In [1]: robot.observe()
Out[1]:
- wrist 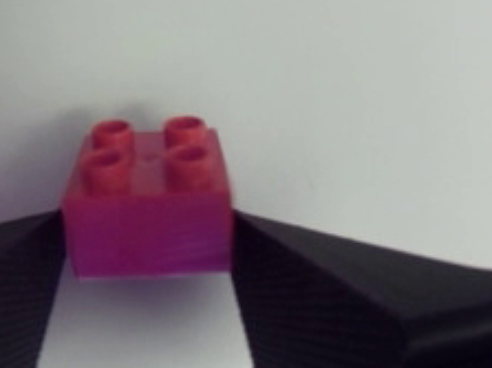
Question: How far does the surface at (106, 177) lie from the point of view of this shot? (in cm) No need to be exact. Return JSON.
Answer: {"result_cm": 12}

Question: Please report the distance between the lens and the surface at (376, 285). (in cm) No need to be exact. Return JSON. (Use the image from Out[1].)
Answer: {"result_cm": 8}

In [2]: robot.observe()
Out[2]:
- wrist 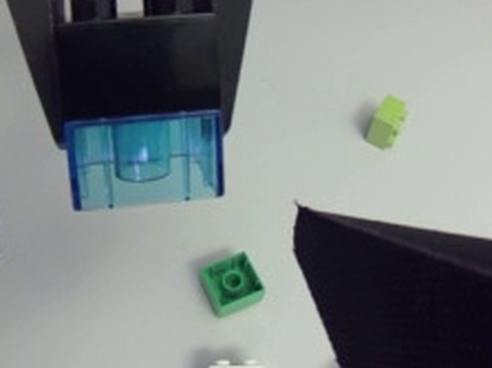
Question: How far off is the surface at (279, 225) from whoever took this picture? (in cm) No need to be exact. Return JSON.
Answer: {"result_cm": 37}

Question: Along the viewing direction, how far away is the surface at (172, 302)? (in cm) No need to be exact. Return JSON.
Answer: {"result_cm": 33}

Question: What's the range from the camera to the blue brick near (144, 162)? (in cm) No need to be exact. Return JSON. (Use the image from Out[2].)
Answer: {"result_cm": 11}

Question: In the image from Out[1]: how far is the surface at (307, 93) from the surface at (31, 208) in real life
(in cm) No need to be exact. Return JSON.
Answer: {"result_cm": 8}

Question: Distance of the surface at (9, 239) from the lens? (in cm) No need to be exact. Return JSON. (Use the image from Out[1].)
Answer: {"result_cm": 9}

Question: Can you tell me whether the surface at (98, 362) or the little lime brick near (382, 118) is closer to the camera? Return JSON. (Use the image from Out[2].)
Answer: {"result": "surface at (98, 362)"}

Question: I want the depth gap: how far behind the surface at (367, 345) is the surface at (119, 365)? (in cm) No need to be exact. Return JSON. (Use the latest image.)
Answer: {"result_cm": 21}

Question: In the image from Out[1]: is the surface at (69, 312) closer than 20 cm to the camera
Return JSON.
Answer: {"result": true}

